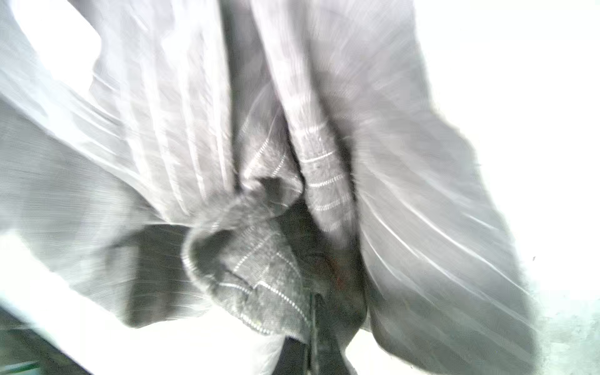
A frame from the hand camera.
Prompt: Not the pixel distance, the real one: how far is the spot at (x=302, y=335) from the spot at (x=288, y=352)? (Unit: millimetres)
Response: ~7 mm.

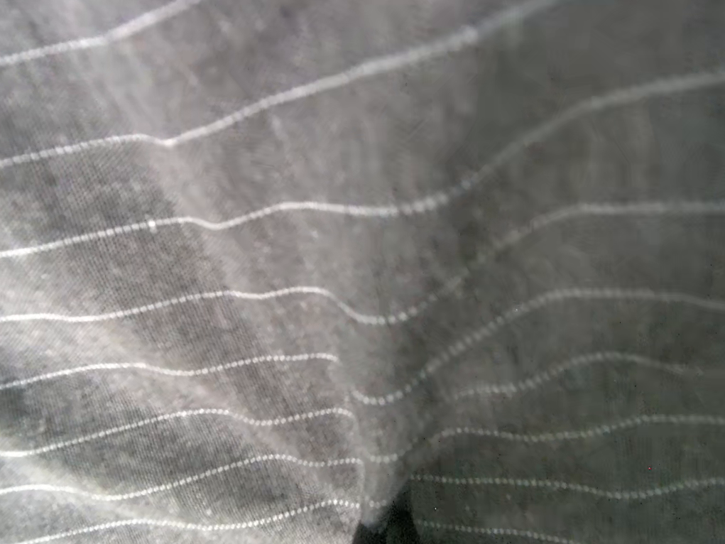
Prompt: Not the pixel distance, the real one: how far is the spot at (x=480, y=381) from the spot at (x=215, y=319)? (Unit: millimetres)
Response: ~48 mm.

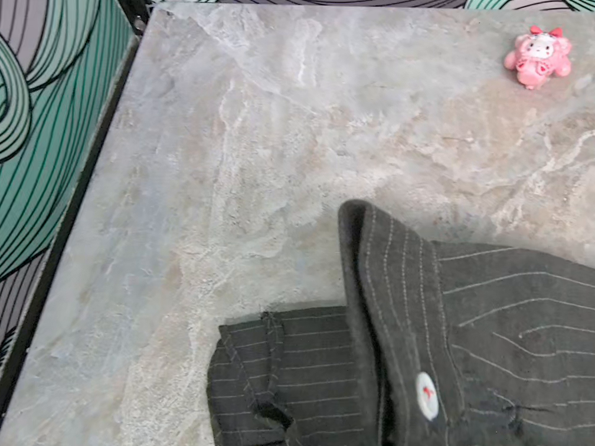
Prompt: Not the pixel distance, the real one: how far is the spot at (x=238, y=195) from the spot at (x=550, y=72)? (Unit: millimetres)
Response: ~383 mm.

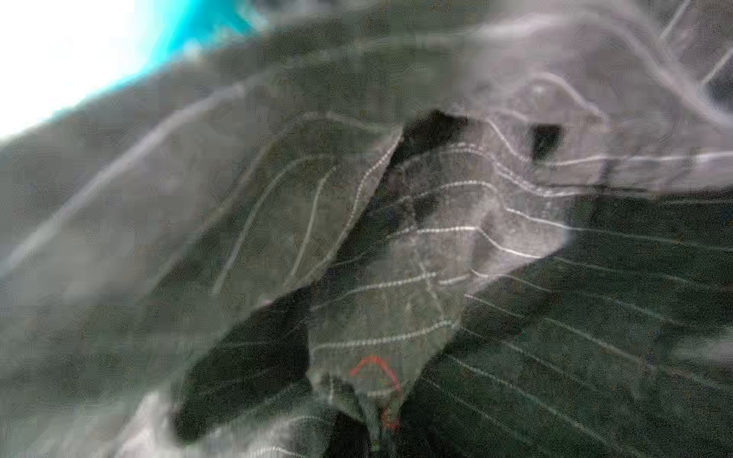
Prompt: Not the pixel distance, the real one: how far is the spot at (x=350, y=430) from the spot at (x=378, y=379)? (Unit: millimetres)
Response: ~19 mm.

